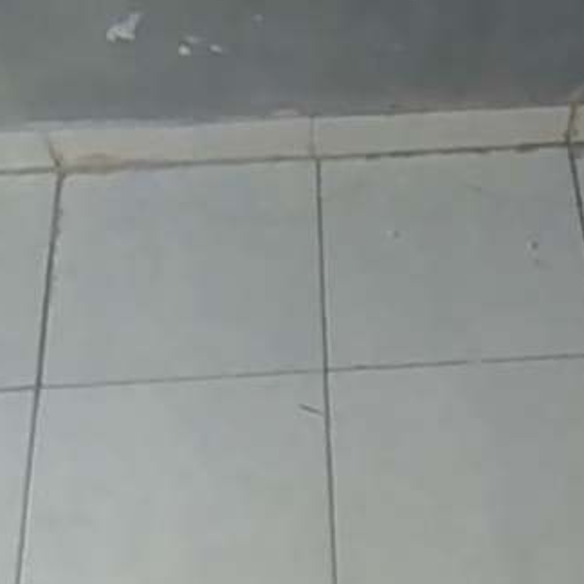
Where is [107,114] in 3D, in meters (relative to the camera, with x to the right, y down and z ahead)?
(-0.268, -0.256, 1.760)

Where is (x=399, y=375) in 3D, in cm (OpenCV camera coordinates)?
(15.2, 11.9, 159.7)

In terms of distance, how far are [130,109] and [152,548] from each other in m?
0.661

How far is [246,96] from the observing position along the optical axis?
68.17 inches

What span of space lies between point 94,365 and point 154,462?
177mm

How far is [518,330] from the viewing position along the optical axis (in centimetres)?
162.5

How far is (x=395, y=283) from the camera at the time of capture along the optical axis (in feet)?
5.495

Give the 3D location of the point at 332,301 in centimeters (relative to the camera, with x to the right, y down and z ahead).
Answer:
(6.0, 1.5, 165.8)

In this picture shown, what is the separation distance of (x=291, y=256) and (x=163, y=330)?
21.6 centimetres

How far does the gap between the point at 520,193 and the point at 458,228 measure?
125mm

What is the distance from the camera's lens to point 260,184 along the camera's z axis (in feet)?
5.827

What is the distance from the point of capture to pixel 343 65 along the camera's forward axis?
1687 millimetres

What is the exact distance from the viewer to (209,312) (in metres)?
1.669

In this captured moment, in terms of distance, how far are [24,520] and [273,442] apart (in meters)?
0.342

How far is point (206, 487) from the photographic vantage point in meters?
1.528

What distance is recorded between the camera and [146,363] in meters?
1.637

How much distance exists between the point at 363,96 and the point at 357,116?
3.7 centimetres

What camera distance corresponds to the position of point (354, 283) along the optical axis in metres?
1.674
